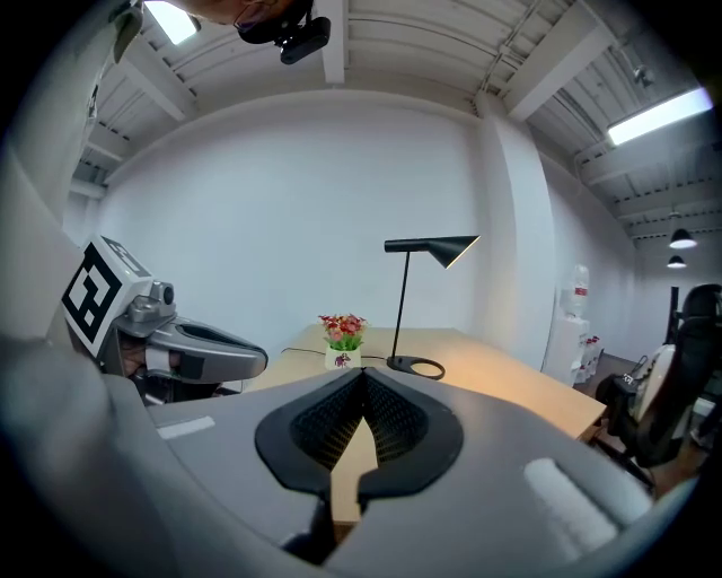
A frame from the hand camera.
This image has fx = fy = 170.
Input: Depth of the lamp @ (x=429, y=244) from the viewer? I need it in cm. Roughly is fine. Say it as you would aloud.
Output: Fifty-two centimetres.
Input: Guess how far the surface at (x=320, y=308) is from the lens. I need it in cm. Roughly is fine. Say it as you would aloud.
Output: One hundred four centimetres.
Input: depth from camera for the surface at (x=337, y=270)
I need it in cm. Roughly is fine. Say it as you would aloud.
Output: One hundred four centimetres.
